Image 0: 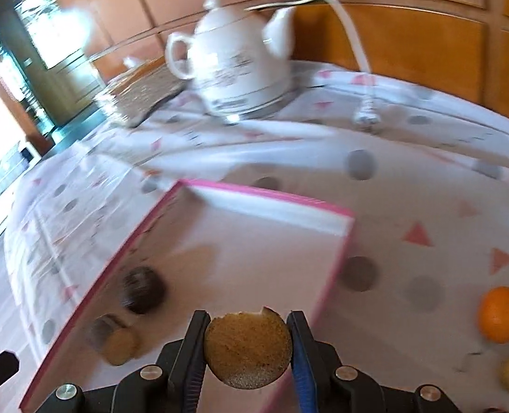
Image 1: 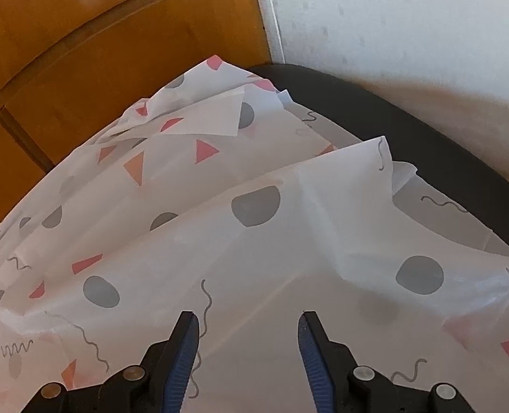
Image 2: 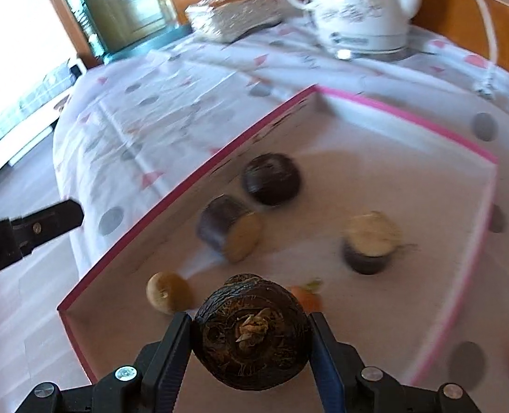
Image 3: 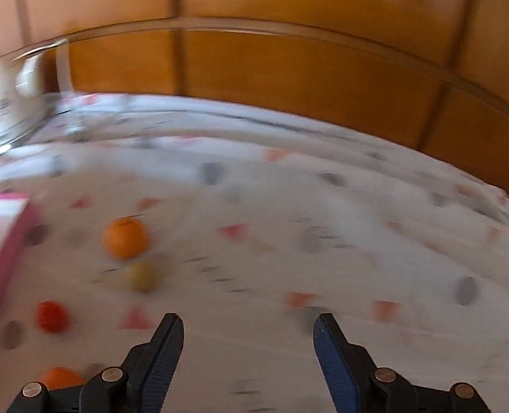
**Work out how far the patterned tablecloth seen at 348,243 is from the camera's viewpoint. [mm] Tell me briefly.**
Maybe 290 millimeters.

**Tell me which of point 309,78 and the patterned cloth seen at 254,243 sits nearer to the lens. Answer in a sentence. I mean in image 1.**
The closer one is the patterned cloth seen at 254,243.

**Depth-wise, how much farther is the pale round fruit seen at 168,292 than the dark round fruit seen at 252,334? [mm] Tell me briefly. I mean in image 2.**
About 65 millimeters.

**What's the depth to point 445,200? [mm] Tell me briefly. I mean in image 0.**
Roughly 230 millimeters.

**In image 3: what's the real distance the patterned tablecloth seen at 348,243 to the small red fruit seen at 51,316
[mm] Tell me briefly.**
Best guess: 293 millimeters.

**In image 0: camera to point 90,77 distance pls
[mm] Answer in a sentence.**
The depth is 3472 millimeters.

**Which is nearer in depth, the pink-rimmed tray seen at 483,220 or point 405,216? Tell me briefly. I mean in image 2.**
Should be the pink-rimmed tray seen at 483,220.

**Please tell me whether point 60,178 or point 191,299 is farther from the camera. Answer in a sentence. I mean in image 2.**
My answer is point 60,178.

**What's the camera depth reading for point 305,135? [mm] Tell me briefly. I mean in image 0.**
Estimated at 315 millimeters.

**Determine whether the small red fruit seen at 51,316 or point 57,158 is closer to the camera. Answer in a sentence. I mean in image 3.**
It's the small red fruit seen at 51,316.

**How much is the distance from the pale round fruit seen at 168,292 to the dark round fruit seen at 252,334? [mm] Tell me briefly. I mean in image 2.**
Close to 82 millimeters.

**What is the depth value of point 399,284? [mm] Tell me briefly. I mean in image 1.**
158 millimeters or so.

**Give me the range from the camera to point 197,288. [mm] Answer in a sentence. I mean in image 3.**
Its depth is about 242 millimeters.

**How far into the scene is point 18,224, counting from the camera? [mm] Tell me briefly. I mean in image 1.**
301 millimeters from the camera.

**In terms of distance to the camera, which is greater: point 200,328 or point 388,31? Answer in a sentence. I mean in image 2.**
The farther one is point 388,31.

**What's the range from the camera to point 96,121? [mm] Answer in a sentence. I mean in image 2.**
Point 96,121 sits about 414 millimeters away.

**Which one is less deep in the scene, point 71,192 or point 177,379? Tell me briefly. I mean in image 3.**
Should be point 177,379.

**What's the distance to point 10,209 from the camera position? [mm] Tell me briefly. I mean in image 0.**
About 489 millimeters.

